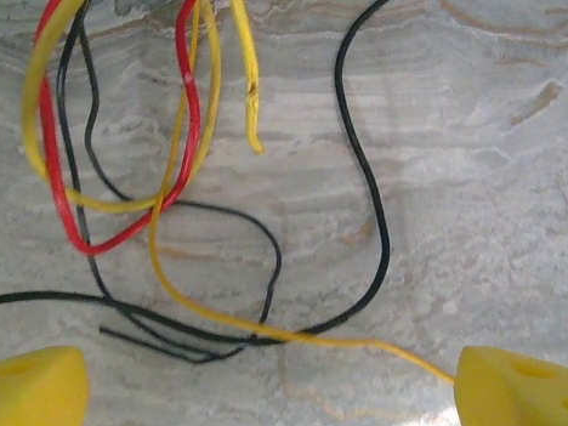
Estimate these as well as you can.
Distance of the spot at (388, 266) from camera < 0.066 m?
(A) No
(B) Yes
Answer:
(A) No
Based on this photo, what's the distance between the spot at (397, 295) and the spot at (107, 351)?
(A) 0.147 m
(B) 0.095 m
Answer:
(B) 0.095 m
what depth is the spot at (107, 351) at
(A) 0.148 m
(B) 0.250 m
(C) 0.421 m
(D) 0.088 m
Answer:
(A) 0.148 m
Looking at this photo, what's the depth of the spot at (397, 295)?
(A) 0.347 m
(B) 0.160 m
(C) 0.074 m
Answer:
(B) 0.160 m
depth of the spot at (239, 294)
(A) 0.091 m
(B) 0.154 m
Answer:
(B) 0.154 m
